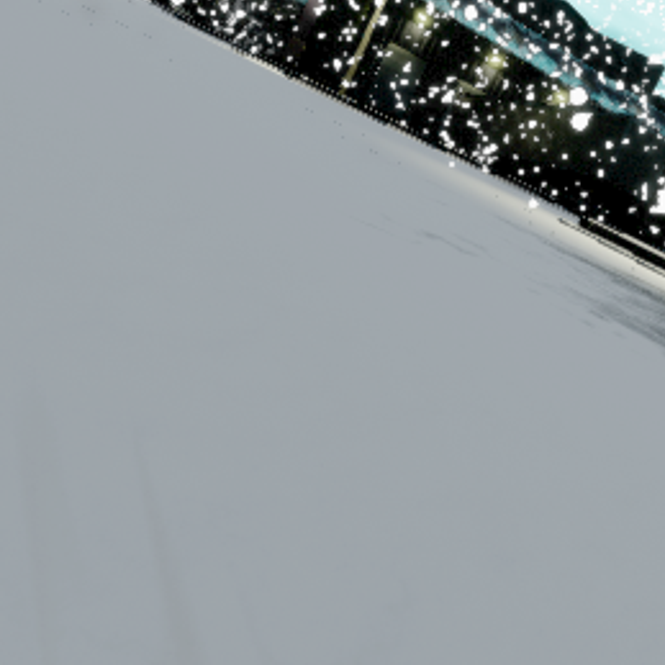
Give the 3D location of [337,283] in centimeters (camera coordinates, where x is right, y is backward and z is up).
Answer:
(3, -189, 11)

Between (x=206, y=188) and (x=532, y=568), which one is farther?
(x=206, y=188)

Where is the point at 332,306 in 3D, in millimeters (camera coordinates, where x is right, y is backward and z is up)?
(13, -1694, 56)

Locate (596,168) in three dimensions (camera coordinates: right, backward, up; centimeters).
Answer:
(1083, -3177, 674)

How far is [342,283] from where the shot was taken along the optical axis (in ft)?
6.26

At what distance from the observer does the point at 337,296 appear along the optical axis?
179 centimetres

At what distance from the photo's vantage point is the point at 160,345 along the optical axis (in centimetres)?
113

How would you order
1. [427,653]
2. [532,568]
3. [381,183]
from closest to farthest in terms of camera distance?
[427,653], [532,568], [381,183]

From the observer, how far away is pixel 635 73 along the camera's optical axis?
156 feet

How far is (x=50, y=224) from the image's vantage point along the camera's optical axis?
146 cm

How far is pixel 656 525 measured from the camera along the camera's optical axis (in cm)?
125

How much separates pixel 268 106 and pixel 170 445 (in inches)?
276

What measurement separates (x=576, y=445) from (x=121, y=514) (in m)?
0.98

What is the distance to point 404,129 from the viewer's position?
3010 centimetres

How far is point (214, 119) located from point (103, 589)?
381 cm

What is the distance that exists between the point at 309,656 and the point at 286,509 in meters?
0.20

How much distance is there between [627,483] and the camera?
1393 mm

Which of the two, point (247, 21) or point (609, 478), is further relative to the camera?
point (247, 21)

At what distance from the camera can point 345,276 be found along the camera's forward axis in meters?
1.99

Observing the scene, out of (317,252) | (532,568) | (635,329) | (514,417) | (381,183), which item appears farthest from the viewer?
(381,183)

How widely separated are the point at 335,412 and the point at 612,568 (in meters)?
0.42

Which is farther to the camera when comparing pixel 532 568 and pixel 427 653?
pixel 532 568

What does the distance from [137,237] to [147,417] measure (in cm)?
73
